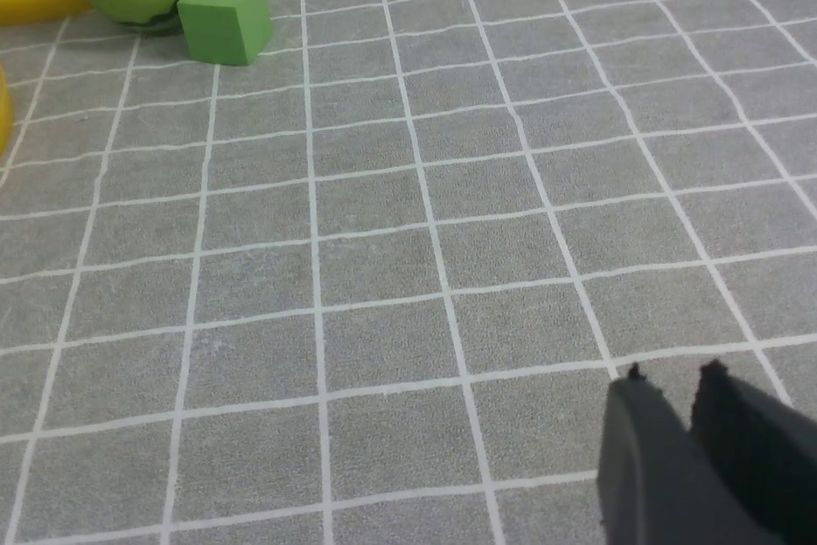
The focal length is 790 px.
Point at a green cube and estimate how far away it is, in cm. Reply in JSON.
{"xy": [224, 5], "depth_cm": 40.6}
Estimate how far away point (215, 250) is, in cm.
32.5
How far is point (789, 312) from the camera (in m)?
0.272
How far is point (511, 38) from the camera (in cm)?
42.1
